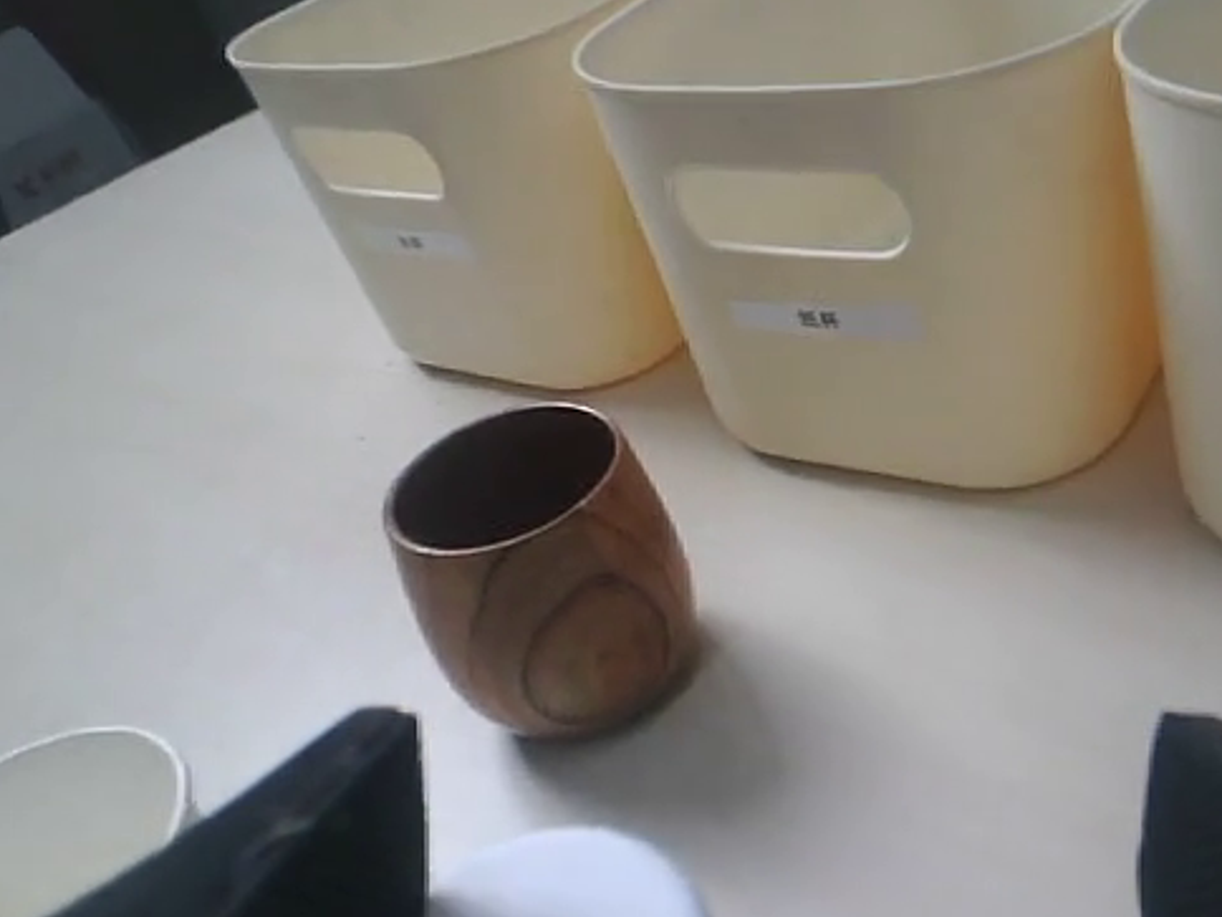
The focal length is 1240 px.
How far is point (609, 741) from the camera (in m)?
0.352
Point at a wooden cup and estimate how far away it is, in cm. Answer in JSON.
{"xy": [533, 536], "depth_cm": 30.6}
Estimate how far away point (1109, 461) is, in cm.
40.2
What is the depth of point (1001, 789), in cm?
30.9
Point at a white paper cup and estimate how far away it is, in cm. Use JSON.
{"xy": [89, 802], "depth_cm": 27.8}
